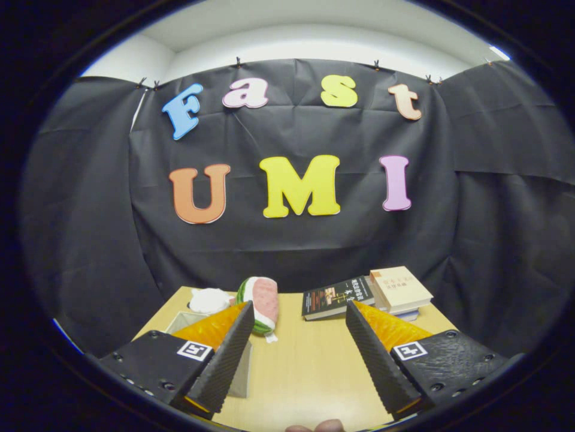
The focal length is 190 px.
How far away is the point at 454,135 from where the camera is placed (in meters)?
0.688

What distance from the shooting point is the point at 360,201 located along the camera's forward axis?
0.833m

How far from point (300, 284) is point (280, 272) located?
0.407 feet

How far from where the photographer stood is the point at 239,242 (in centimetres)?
88.3

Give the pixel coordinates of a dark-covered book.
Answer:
(336, 298)

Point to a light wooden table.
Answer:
[302, 366]

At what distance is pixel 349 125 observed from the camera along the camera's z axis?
0.785 meters

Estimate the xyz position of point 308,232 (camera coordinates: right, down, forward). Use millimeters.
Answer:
(93, 85, 868)

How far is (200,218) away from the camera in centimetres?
87.5

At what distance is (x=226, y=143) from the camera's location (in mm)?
834

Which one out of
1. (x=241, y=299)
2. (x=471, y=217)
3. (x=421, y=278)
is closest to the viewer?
(x=241, y=299)

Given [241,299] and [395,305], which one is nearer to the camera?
[395,305]

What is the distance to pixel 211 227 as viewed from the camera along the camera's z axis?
34.51 inches

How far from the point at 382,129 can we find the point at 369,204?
43.9 cm

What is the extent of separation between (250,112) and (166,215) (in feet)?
2.371

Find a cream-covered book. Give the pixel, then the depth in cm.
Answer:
(399, 289), 51.7 cm

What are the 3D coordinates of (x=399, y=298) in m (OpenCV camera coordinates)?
(0.341, 0.295, 0.471)

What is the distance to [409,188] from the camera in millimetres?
810

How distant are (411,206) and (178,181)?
1.190m

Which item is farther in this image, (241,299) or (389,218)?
(389,218)
